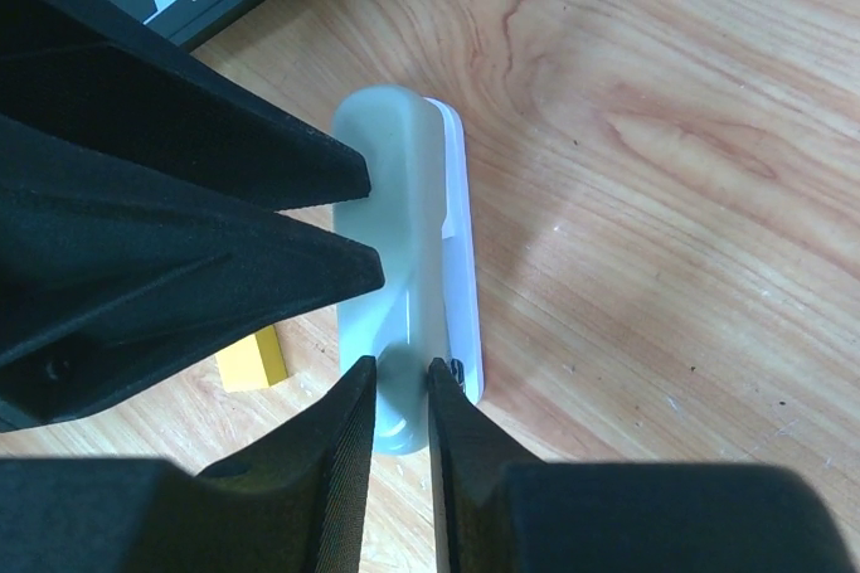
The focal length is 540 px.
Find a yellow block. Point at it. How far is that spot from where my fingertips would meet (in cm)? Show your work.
Where the fingertips would meet: at (402, 369), depth ≈ 14.9 cm
Yellow block: at (249, 360), depth ≈ 21.9 cm
Ahead = object depth - fingertip depth = 21.9 - 14.9 = 7.0 cm
Right of the fingertips ≈ -6.5 cm
Down from the fingertips ≈ 0.6 cm
Distance = sqrt(ahead^2 + right^2 + down^2) = sqrt(7.0^2 + (-6.5)^2 + 0.6^2) = 9.6 cm
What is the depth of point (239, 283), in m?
0.115
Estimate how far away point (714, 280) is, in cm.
15.3
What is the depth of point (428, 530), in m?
0.213
